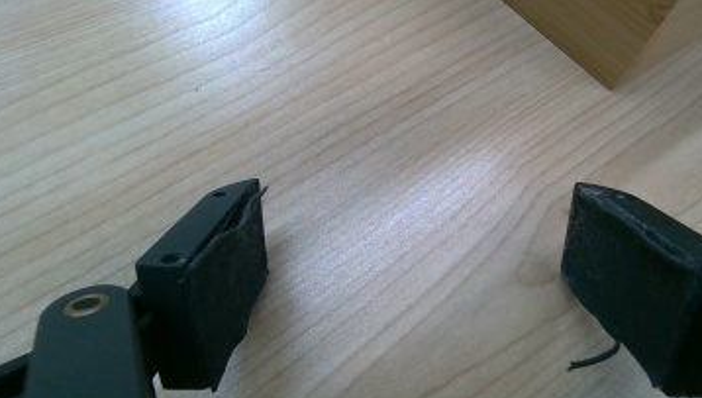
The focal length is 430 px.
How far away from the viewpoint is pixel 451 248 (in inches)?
4.20

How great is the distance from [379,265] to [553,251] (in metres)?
0.04

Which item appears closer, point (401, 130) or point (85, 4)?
point (401, 130)

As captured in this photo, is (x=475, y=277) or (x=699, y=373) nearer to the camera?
(x=699, y=373)

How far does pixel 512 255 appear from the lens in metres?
0.10

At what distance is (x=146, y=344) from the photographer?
6.2cm

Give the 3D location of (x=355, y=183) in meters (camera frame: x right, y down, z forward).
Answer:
(0.001, -0.004, 0.116)

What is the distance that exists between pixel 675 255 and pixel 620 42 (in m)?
0.08

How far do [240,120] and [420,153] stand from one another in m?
0.05

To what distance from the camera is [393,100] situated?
129mm

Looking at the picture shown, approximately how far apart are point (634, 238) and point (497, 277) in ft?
0.13

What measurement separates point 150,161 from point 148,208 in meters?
0.01

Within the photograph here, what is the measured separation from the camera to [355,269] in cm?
10.5

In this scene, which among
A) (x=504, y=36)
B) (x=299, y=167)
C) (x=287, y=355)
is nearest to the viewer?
(x=287, y=355)

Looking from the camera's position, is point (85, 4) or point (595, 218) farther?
point (85, 4)

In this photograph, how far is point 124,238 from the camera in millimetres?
111

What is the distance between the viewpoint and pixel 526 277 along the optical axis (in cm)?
10.2

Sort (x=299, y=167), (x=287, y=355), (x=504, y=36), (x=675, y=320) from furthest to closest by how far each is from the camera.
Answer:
(x=504, y=36)
(x=299, y=167)
(x=287, y=355)
(x=675, y=320)

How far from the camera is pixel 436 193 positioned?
0.375 feet

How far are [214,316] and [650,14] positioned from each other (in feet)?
0.42

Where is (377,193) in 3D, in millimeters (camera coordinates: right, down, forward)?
(7, -2, 115)

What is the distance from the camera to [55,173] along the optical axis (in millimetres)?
120

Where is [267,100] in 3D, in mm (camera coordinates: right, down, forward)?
(-25, -30, 130)
